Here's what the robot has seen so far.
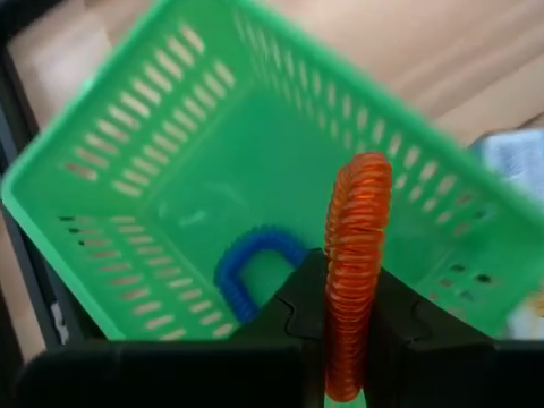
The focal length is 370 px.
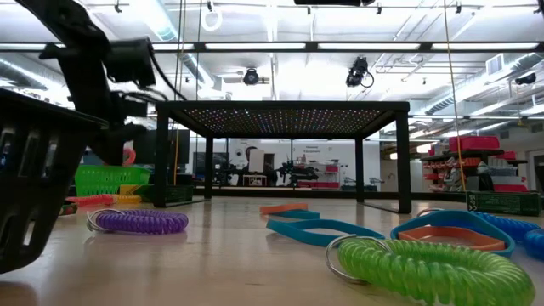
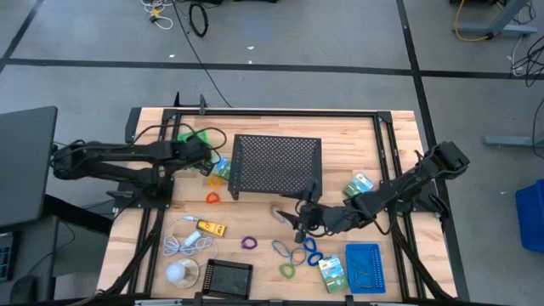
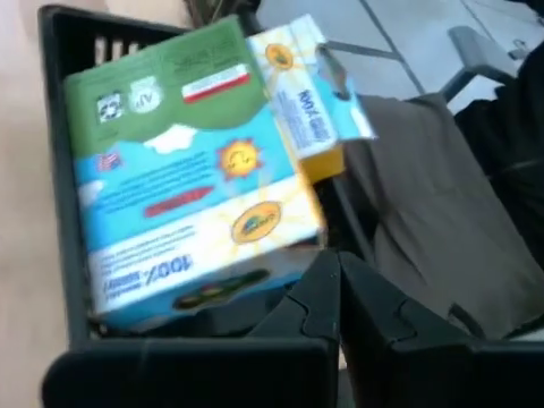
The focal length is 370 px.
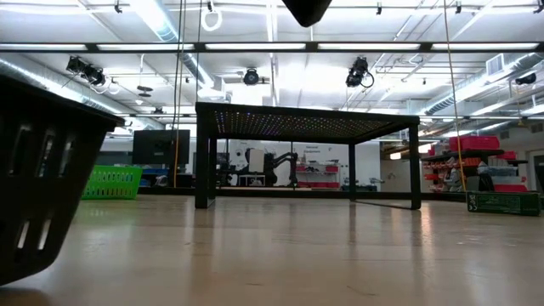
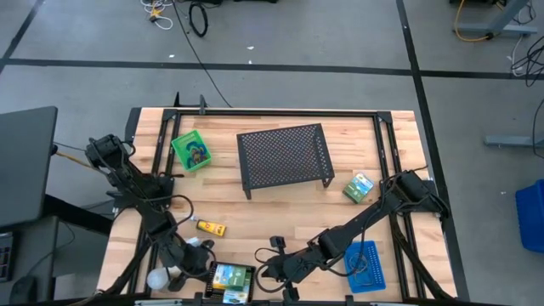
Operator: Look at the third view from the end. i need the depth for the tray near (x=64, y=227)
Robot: I'd estimate 118 millimetres.
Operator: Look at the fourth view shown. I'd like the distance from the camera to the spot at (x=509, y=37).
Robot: Depth: 3408 millimetres.
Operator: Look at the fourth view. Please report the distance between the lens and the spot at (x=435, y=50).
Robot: That's 2521 millimetres.
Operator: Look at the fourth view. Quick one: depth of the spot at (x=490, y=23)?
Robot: I'd estimate 3422 millimetres.
